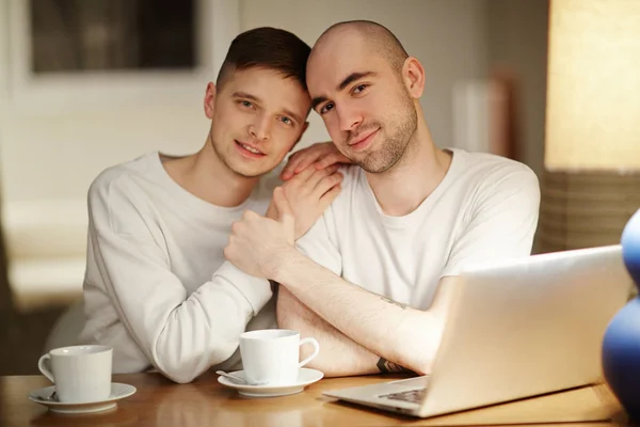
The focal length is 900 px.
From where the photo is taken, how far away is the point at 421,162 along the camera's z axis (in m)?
1.70

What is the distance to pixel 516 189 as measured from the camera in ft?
5.30

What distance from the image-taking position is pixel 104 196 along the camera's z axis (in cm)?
169

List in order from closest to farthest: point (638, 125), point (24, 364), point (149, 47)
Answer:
point (638, 125) → point (24, 364) → point (149, 47)

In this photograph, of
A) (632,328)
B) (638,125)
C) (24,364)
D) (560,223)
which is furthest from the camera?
(24,364)

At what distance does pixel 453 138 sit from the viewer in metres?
2.76

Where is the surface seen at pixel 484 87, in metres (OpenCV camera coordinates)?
(0.67, -0.52, 3.67)

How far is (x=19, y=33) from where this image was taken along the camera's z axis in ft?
16.1

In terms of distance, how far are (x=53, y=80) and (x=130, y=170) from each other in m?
3.40

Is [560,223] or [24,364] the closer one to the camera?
[560,223]

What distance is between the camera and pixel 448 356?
1146mm

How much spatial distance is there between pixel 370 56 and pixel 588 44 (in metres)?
0.40

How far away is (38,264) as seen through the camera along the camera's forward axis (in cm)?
358

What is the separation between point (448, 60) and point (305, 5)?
1.19 metres

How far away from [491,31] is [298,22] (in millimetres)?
1812

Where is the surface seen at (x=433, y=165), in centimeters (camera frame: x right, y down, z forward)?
(22, -9, 170)

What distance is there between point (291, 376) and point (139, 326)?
373 millimetres

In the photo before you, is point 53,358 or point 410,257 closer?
point 53,358

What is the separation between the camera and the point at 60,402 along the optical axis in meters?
1.24

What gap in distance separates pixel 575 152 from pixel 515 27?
2.33 m

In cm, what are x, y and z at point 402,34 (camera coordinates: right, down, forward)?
(19, -41, 207)

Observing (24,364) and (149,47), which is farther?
(149,47)

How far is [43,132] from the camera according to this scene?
4.81 meters
